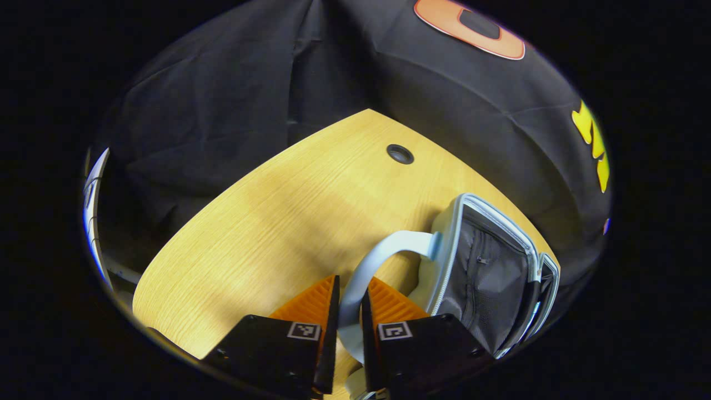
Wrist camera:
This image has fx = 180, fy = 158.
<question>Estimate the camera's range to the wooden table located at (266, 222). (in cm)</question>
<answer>16.7</answer>
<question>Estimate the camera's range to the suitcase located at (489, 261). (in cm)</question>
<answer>15.9</answer>
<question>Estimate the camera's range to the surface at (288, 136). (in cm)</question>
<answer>50.8</answer>
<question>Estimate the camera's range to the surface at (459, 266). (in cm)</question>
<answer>15.2</answer>
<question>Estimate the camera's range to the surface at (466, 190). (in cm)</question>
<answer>29.7</answer>
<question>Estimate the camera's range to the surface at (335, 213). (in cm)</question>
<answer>19.8</answer>
